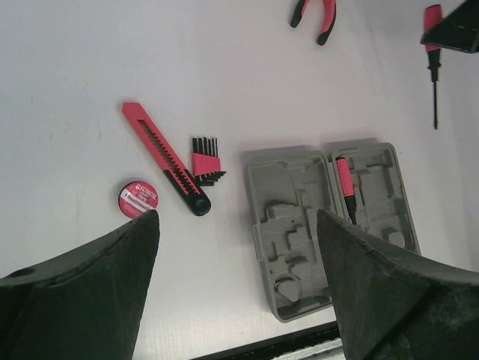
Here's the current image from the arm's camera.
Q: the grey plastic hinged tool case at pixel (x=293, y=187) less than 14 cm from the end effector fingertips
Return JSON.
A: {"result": false}
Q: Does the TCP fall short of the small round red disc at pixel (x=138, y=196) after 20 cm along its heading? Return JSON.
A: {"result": false}
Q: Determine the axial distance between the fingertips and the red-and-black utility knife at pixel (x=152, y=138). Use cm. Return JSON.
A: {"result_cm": 17.7}
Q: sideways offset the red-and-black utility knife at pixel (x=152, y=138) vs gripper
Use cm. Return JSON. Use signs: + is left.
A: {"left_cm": 10.2}
